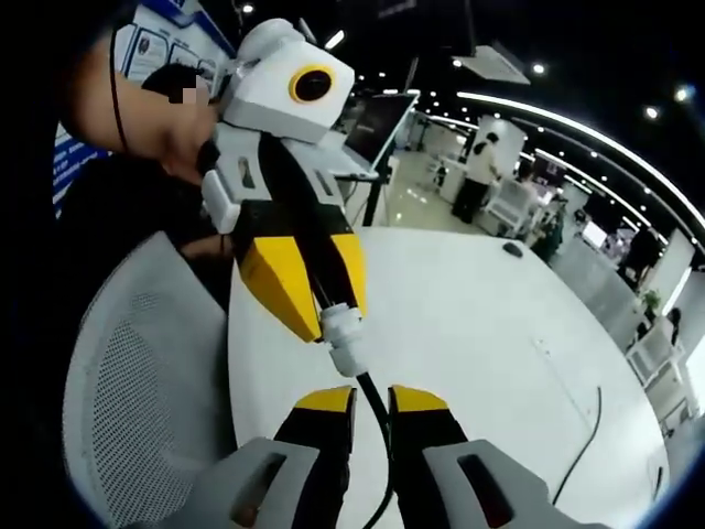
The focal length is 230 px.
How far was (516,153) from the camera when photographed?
4.115 m

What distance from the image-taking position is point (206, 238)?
2.017 feet

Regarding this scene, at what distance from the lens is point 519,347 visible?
39.3cm

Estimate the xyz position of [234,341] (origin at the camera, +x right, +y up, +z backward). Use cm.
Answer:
(-17.8, -9.3, -27.9)

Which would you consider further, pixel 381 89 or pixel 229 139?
pixel 381 89

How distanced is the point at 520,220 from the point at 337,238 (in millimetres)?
2875

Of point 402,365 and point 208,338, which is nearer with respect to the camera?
point 208,338

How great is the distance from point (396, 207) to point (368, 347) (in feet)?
9.874

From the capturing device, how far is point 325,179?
132 mm

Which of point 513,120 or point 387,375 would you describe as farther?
point 513,120

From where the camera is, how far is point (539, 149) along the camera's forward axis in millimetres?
3850

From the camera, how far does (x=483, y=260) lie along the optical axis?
668 mm

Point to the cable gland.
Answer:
(344, 336)

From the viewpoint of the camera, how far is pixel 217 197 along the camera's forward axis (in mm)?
86

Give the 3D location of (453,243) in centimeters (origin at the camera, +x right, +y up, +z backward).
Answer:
(29.1, 9.9, -70.6)

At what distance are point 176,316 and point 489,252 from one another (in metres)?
0.862

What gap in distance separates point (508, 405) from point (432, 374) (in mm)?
152

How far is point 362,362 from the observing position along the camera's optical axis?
0.330ft
